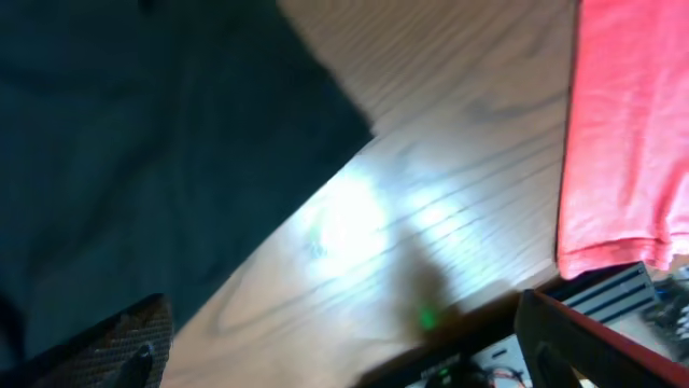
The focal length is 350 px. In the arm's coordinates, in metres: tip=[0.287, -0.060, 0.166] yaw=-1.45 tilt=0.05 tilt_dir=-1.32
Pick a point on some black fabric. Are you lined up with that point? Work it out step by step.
Black fabric: pixel (180, 123)
Going straight down, the gripper lands at: (329, 141)
Gap right in the image ≈ -0.105 m
Gap up in the image ≈ 0.014 m
Image right, in the arm's axes = (cos(yaw), sin(yaw)) = (cos(-1.45), sin(-1.45)) = (0.121, -0.993)
Image up, in the arm's axes = (-sin(yaw), cos(yaw)) = (0.993, 0.121)
Move = gap right × image right + gap up × image up = -0.105 × (0.121, -0.993) + 0.014 × (0.993, 0.121) = (0.001, 0.106) m
New position = tip + move = (0.287, -0.060) + (0.001, 0.106) = (0.288, 0.046) m
Distance to move = √(0.001² + 0.106²) = 0.106 m
Lined up (within 0.02 m)? 0.106 ≥ 0.02, so no
